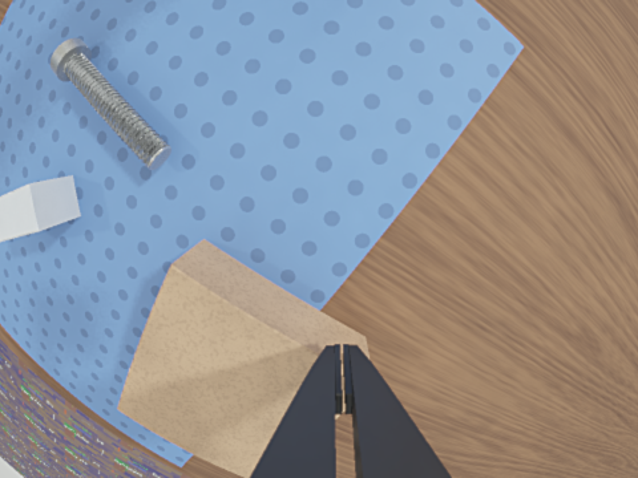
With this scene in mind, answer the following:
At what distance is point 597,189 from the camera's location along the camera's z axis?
0.151m

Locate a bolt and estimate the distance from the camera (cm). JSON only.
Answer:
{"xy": [108, 102], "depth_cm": 12.8}

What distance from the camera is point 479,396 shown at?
0.637ft

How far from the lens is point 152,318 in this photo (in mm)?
133

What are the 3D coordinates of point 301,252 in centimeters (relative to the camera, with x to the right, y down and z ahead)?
(-0.9, 0.7, 16.6)

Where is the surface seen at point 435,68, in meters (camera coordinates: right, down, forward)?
(0.058, -0.086, 0.138)

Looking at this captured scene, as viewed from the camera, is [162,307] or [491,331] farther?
[491,331]

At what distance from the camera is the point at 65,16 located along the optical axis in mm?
128

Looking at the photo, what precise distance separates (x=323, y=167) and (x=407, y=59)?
2.76 inches

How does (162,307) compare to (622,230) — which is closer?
(162,307)

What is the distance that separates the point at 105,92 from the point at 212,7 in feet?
0.231

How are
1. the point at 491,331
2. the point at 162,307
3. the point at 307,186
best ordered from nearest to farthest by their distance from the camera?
the point at 162,307 < the point at 307,186 < the point at 491,331

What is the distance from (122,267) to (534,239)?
0.822 feet

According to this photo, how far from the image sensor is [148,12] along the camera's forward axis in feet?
0.429

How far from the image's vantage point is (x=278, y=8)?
13.2 cm

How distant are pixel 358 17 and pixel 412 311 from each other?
161 mm

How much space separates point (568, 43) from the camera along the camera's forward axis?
12.7 centimetres

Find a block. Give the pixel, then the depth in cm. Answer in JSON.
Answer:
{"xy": [35, 207], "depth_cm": 12.4}

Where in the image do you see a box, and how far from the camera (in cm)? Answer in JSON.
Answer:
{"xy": [223, 359], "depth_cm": 13.7}

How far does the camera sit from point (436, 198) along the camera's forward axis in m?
0.157
